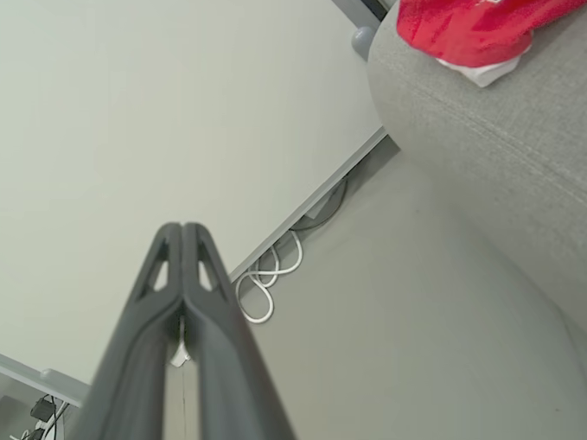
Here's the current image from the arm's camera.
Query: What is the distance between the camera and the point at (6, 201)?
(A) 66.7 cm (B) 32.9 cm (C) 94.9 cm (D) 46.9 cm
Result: A
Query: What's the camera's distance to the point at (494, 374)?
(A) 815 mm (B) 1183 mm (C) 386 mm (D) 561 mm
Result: D
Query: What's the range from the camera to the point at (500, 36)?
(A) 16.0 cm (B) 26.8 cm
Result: B
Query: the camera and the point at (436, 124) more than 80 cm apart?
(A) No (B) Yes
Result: A
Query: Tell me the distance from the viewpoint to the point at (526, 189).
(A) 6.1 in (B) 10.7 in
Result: B
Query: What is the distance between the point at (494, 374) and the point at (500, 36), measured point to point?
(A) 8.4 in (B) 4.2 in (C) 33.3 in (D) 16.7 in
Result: D
